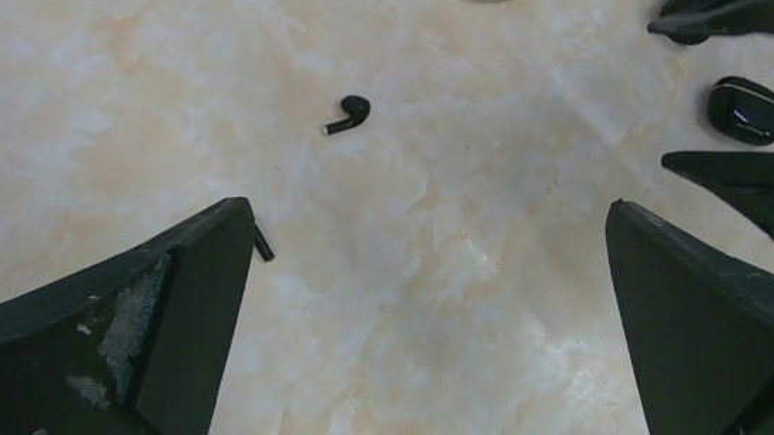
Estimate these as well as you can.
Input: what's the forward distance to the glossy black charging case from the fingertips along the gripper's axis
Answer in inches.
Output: 8.1 inches.
